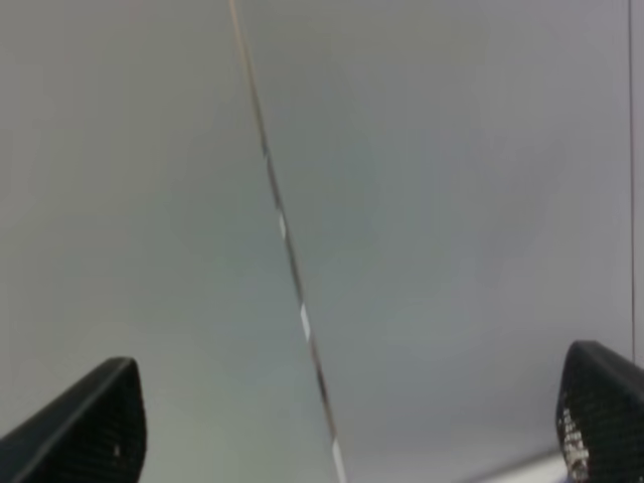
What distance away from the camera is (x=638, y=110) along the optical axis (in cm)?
52.9

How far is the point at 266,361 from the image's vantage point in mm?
501

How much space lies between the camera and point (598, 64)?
1.652 feet

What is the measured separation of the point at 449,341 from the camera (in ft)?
1.809

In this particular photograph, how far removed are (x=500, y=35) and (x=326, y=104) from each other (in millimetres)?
147

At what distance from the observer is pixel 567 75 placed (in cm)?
49.8

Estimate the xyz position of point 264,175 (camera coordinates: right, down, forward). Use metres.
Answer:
(-0.042, -0.047, 0.448)

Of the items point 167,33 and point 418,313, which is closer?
point 167,33

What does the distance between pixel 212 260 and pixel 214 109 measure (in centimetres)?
11.1

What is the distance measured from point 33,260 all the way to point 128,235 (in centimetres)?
6.3

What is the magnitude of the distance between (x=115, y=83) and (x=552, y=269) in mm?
399

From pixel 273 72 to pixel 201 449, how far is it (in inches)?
12.14

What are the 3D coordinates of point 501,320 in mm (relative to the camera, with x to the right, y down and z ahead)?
(165, 74, 561)

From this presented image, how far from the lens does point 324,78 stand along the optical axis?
43.9cm

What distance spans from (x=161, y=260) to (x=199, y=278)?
0.104 feet

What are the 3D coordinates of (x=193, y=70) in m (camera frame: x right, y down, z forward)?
(-0.085, -0.113, 0.411)

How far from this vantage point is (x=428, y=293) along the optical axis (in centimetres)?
52.7

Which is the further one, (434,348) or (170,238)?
(434,348)

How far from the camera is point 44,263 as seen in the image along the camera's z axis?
423 mm

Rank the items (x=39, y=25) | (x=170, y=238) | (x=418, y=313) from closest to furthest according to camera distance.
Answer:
(x=39, y=25), (x=170, y=238), (x=418, y=313)

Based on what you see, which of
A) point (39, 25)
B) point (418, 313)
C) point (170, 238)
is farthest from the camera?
point (418, 313)

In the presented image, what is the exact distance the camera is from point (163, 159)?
16.67 inches
